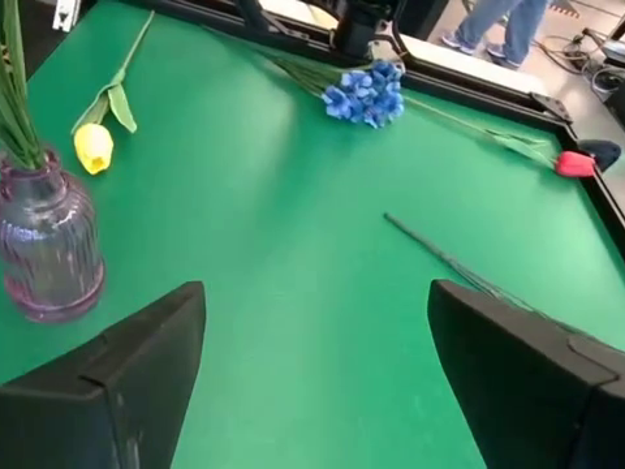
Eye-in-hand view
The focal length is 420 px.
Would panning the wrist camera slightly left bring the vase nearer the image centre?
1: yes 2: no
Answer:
1
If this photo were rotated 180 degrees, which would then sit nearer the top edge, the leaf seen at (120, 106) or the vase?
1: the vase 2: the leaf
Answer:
1
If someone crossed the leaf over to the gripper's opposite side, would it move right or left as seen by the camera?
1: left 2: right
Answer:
2
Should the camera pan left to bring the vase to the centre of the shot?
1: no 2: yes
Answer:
2
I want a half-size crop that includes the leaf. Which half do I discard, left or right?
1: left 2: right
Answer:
2
